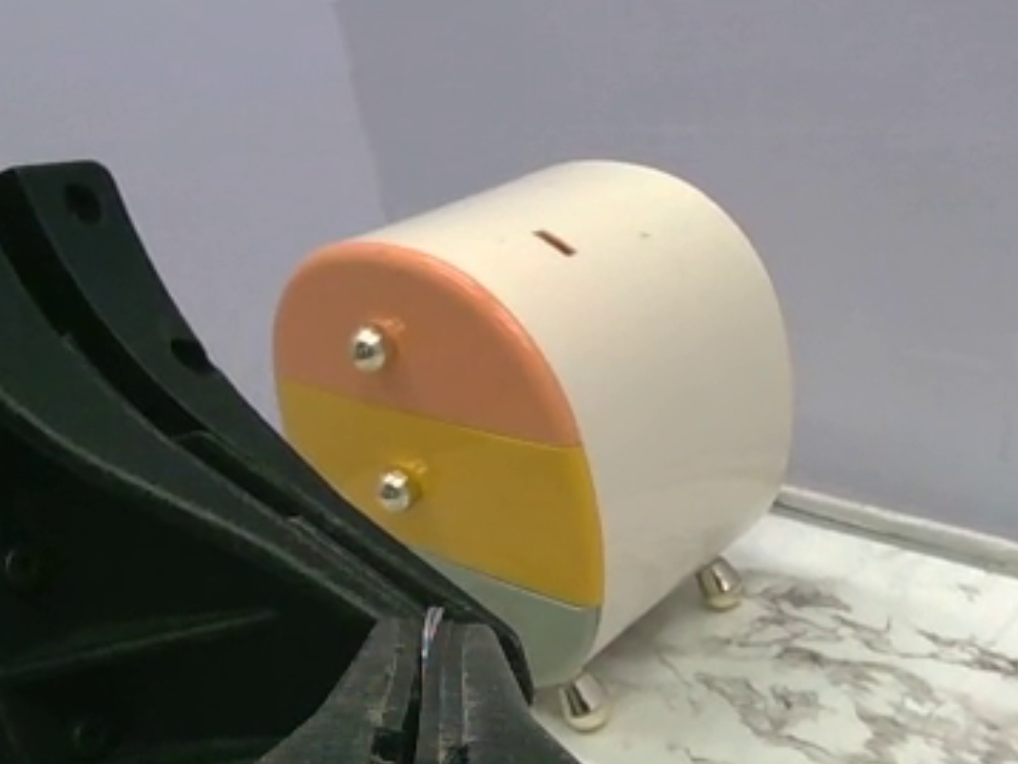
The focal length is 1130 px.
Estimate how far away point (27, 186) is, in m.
0.184
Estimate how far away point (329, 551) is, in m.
0.167
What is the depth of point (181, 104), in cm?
80.0
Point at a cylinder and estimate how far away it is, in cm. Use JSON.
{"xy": [537, 372], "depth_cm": 47.1}
